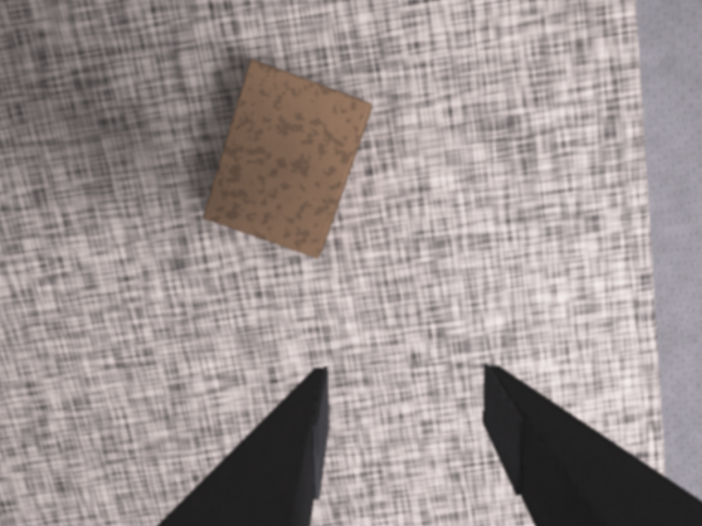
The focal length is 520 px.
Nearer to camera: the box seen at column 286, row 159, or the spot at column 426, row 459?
the box seen at column 286, row 159
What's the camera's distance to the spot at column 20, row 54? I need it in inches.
9.2 inches
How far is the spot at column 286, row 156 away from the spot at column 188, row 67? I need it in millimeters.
65 millimeters
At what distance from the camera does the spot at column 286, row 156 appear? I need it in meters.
0.212 meters
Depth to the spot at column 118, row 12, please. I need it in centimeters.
22.8 centimeters
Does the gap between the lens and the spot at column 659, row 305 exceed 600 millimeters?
yes
